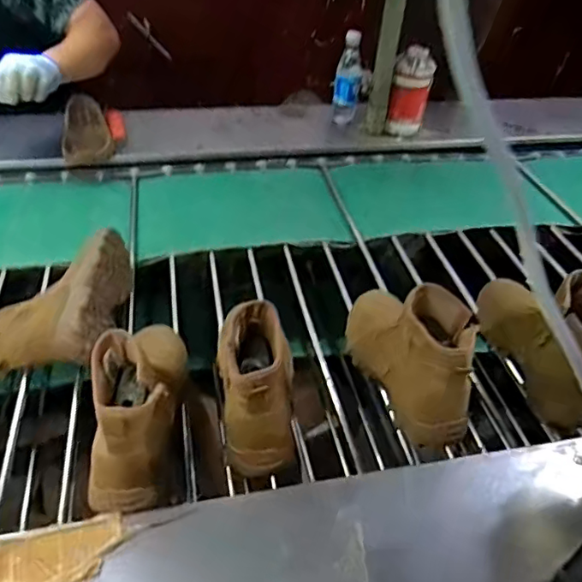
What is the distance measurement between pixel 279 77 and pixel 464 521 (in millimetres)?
2374

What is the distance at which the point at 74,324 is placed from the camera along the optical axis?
2.418ft

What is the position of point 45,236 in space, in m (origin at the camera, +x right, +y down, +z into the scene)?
(-0.451, -0.100, 1.029)

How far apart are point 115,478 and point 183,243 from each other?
0.510 metres

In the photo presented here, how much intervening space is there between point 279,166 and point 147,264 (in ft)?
1.349

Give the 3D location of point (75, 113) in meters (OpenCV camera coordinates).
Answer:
(-0.484, -0.400, 1.259)

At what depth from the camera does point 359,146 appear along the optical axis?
1.320 m

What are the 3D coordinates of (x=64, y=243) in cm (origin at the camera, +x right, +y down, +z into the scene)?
(-41.2, -8.6, 101.7)

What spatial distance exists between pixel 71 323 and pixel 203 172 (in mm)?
568

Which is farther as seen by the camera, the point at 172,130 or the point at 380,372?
the point at 172,130

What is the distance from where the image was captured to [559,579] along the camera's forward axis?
21.75 inches

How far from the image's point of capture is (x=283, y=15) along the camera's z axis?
8.067ft

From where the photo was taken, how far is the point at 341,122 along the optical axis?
1374 mm

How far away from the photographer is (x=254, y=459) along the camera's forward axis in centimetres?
64.4

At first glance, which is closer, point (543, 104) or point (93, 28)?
point (93, 28)

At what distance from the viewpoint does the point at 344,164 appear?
128.8 cm

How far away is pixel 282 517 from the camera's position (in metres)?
0.603

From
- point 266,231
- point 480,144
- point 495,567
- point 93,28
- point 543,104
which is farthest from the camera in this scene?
point 543,104

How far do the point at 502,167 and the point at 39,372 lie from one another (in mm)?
1132

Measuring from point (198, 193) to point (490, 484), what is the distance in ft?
2.549

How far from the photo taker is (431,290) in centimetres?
69.9

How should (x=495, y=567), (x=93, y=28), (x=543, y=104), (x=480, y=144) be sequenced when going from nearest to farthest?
(x=495, y=567), (x=93, y=28), (x=480, y=144), (x=543, y=104)

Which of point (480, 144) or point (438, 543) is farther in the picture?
point (480, 144)
